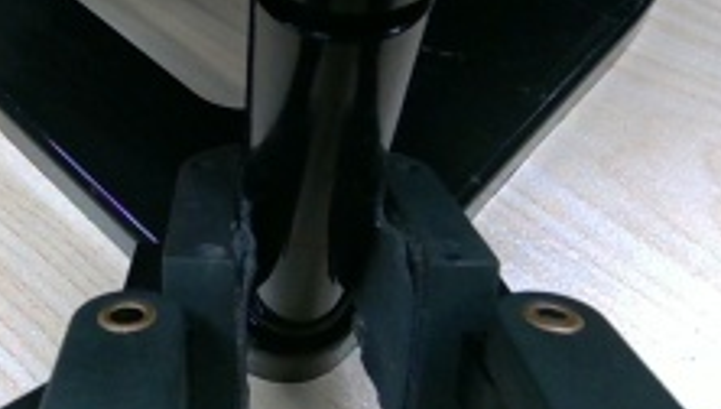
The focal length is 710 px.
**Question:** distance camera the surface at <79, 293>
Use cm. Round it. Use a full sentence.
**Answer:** Relative to the camera, the surface at <79, 293> sits at a depth of 12 centimeters.

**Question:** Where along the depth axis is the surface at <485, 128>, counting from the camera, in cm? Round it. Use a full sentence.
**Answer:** The surface at <485, 128> appears at a camera distance of 12 centimeters.

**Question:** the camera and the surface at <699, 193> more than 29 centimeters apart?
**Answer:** No

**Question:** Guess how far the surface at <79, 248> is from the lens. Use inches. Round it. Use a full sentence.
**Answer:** The camera is separated from the surface at <79, 248> by 5 inches.

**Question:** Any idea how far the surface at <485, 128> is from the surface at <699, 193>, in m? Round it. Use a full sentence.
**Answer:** The straight-line distance between the surface at <485, 128> and the surface at <699, 193> is 0.05 meters.

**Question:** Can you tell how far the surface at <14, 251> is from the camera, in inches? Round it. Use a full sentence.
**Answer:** The estimated depth of the surface at <14, 251> from the camera is 5 inches.

